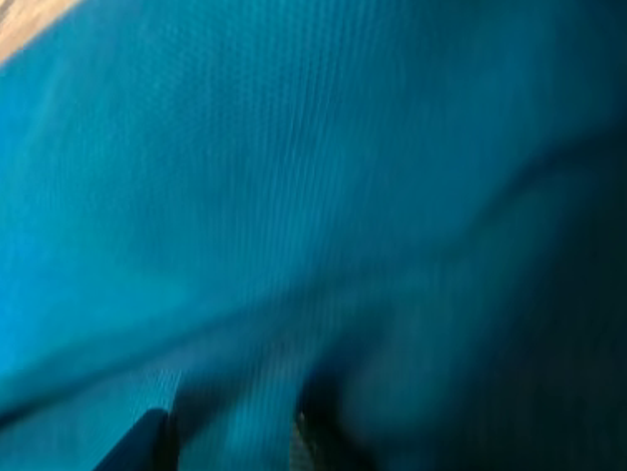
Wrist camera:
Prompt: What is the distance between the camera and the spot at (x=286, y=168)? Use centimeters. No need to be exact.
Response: 9 cm

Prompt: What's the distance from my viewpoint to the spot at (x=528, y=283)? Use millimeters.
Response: 85 mm

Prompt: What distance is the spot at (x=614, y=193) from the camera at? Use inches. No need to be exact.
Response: 3 in

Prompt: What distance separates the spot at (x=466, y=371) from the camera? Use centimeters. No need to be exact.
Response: 9 cm

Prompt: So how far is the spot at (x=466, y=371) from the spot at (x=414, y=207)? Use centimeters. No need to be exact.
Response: 3 cm

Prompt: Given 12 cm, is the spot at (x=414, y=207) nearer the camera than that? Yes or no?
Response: yes

